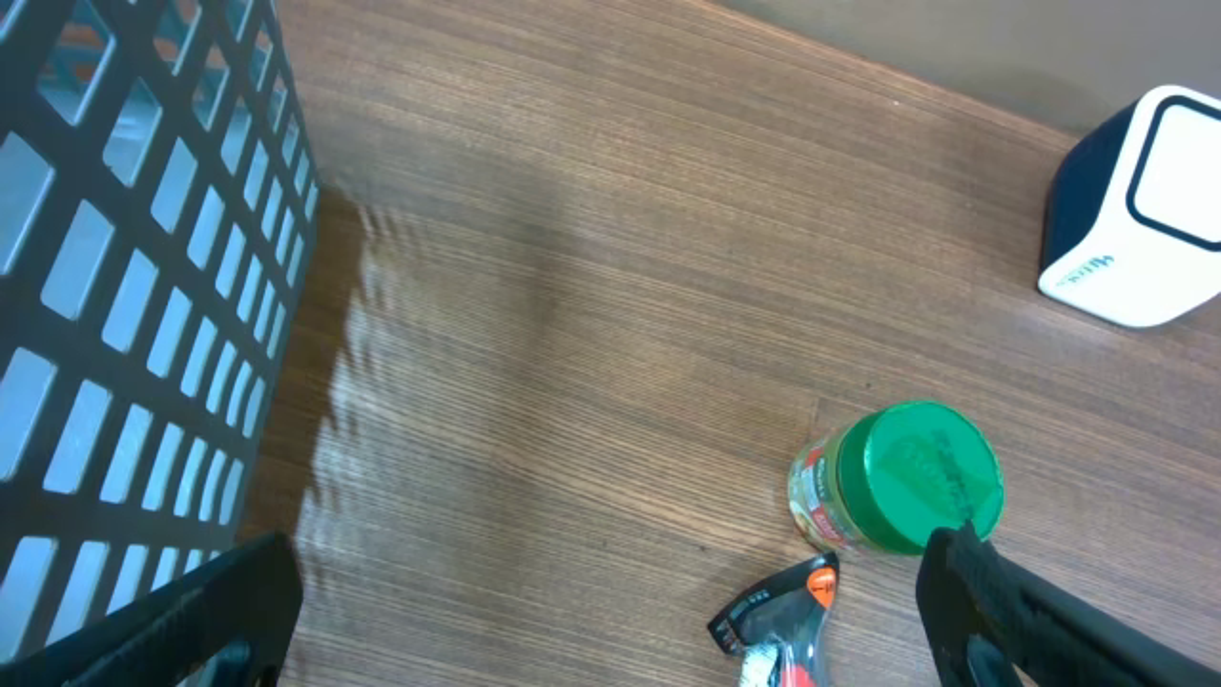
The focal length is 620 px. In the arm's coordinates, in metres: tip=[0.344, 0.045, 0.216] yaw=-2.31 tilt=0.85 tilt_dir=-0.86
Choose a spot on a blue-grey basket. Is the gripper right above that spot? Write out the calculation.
Blue-grey basket: at (159, 187)
Where the gripper would land: (544, 585)
Error right in the picture ≈ -0.118 m
Error up in the picture ≈ 0.100 m
Picture right, in the arm's axes = (cos(yaw), sin(yaw)) = (cos(-2.31), sin(-2.31)) = (-0.674, -0.739)
Picture up, in the arm's axes = (-sin(yaw), cos(yaw)) = (0.739, -0.674)
Move = error right × picture right + error up × picture up = -0.118 × (-0.674, -0.739) + 0.100 × (0.739, -0.674) = (0.153, 0.020) m
New position = tip + move = (0.344, 0.045) + (0.153, 0.020) = (0.497, 0.065) m
Length of the move = √(0.153² + 0.020²) = 0.154 m
Lined up (within 0.02 m)? 0.154 ≥ 0.02, so no
